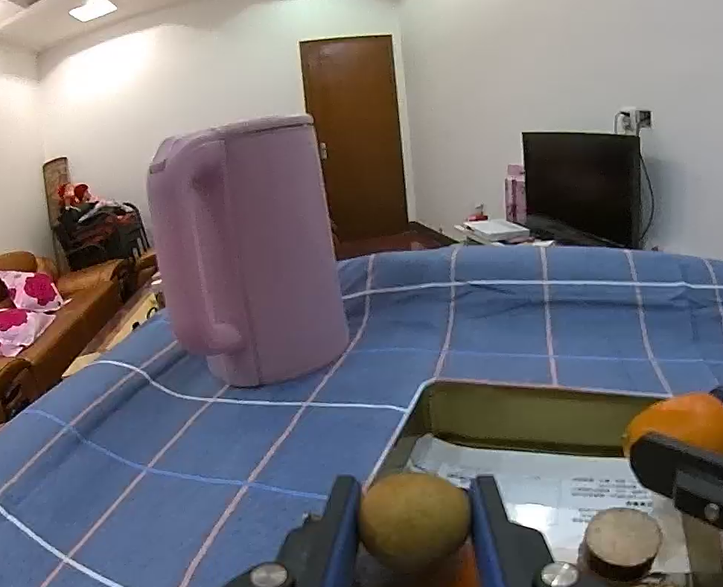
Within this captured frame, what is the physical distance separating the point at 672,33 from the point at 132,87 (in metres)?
4.19

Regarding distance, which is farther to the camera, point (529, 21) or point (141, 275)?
point (141, 275)

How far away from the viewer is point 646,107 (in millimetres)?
1394

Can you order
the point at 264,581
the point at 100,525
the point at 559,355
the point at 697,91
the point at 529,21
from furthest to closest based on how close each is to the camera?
the point at 529,21
the point at 697,91
the point at 559,355
the point at 100,525
the point at 264,581

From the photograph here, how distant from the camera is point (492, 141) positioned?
272.6 centimetres

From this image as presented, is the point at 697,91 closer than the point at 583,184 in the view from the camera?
Yes

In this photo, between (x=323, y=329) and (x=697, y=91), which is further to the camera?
(x=697, y=91)

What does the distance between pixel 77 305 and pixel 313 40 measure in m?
3.10

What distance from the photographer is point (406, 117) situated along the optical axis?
4277 mm

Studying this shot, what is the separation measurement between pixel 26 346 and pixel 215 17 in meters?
3.38

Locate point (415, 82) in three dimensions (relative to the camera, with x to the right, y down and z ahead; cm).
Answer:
(43.6, -197.4, 389.1)

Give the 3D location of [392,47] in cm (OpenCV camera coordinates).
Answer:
(23.5, -247.1, 406.8)

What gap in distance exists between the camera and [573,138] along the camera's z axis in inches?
65.78

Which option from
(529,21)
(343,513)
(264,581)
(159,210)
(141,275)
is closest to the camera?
(264,581)

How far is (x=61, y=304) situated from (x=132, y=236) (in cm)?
123.7

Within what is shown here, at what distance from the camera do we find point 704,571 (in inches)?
4.61

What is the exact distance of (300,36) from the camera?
151.52 inches

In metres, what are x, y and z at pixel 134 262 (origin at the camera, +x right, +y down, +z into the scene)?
(-1.829, -0.316, 3.357)

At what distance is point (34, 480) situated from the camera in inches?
9.63

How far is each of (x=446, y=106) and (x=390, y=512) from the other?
3.63m

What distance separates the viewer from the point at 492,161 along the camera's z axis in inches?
108.62

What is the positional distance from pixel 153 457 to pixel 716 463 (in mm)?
321

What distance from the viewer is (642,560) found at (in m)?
0.12
